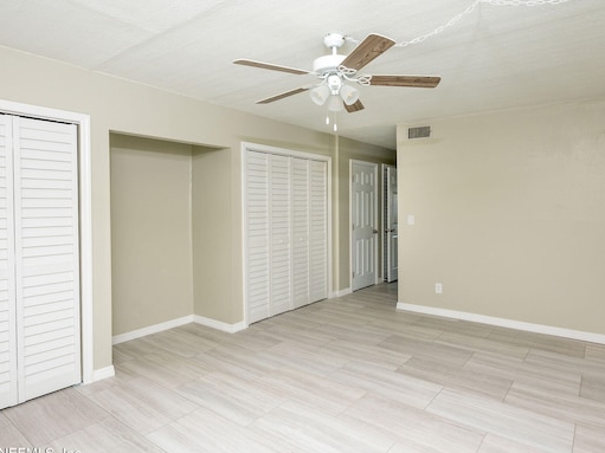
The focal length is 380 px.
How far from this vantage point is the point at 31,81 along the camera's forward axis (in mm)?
2727

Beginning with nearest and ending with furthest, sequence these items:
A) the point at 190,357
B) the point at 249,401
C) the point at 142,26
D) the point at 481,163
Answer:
the point at 142,26, the point at 249,401, the point at 190,357, the point at 481,163

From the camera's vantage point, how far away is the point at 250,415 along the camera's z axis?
250 cm

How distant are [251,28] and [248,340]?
2.87 m

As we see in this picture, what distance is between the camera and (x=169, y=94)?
3.51m

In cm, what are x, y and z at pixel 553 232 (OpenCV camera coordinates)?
(259, 6, 371)

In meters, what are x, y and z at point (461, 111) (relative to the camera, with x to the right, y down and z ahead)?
(1.76, -1.27, 4.05)

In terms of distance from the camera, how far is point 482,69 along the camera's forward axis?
277 centimetres

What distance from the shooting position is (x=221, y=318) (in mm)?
4260

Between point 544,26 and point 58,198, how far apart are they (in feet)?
11.2

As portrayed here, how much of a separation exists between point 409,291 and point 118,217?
11.3 feet

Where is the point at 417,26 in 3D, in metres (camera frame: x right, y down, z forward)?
(0.67, -1.16, 2.13)

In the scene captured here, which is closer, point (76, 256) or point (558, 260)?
point (76, 256)

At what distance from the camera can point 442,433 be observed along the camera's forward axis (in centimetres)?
220

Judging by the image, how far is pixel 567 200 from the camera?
3.63m

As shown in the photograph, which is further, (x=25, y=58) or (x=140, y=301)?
(x=140, y=301)

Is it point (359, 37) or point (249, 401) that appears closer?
point (359, 37)

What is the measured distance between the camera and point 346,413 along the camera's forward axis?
97.1 inches

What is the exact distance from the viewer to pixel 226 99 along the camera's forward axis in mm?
3727

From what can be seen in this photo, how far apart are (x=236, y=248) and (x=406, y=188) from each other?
2235mm

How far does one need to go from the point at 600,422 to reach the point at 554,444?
0.46m

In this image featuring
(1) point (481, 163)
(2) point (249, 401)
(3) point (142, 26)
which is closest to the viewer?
(3) point (142, 26)

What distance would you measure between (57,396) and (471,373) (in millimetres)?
3121
